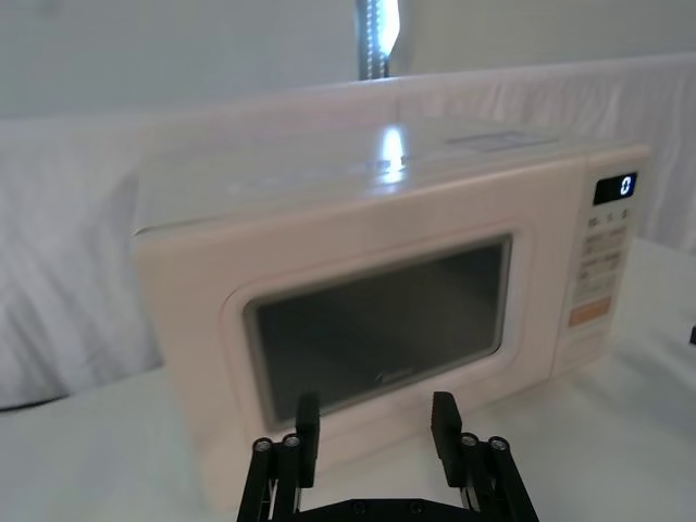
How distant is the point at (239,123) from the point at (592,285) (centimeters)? 45.0
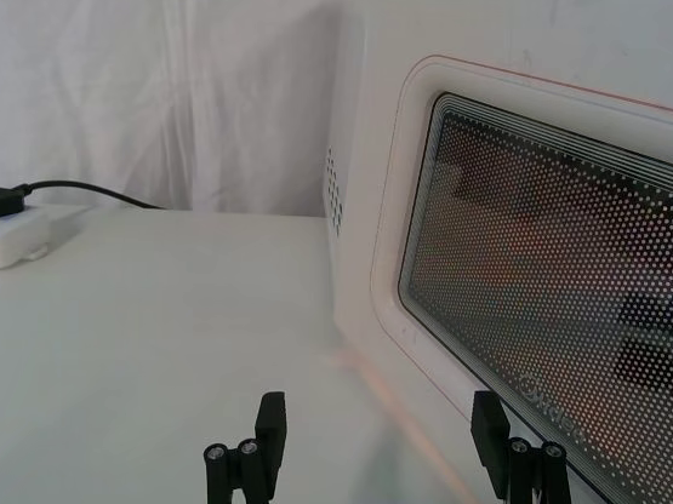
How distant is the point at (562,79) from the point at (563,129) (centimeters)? 1.8
